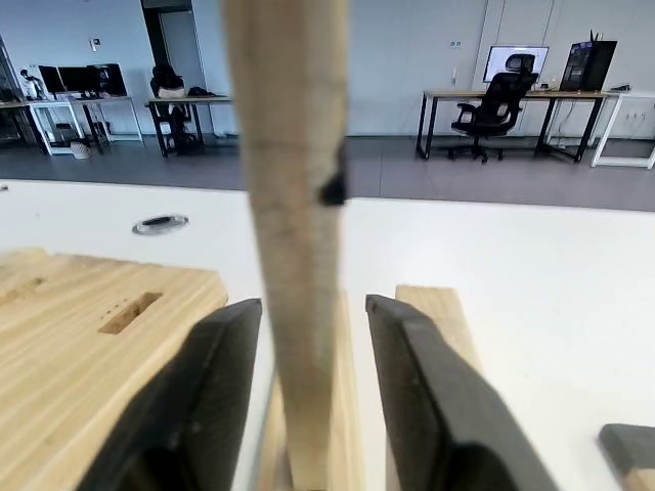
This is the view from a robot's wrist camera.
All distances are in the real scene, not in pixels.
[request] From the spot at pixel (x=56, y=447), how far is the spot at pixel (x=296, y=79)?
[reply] 134 millimeters.
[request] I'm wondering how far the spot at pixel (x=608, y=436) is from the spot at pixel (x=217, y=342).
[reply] 170 millimeters.
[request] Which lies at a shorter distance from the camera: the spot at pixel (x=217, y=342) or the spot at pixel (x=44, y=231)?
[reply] The spot at pixel (x=217, y=342).
